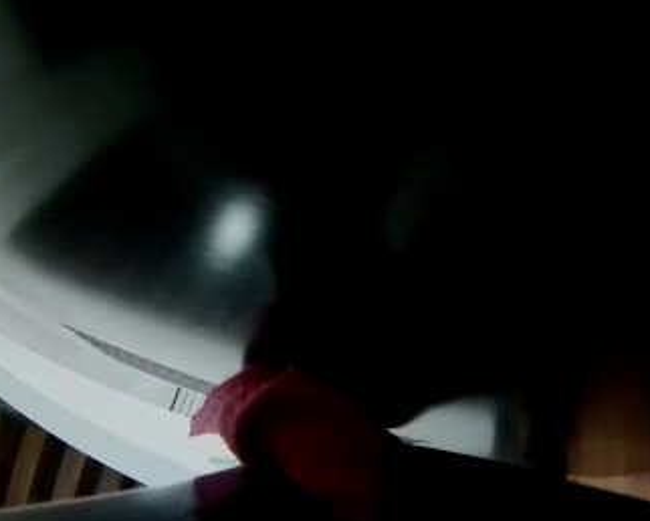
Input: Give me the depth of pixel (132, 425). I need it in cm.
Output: Pixel (132, 425) sits about 95.3 cm away.
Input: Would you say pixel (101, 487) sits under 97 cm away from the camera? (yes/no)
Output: No.
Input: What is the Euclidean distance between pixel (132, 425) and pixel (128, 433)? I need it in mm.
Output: Looks like 184 mm.
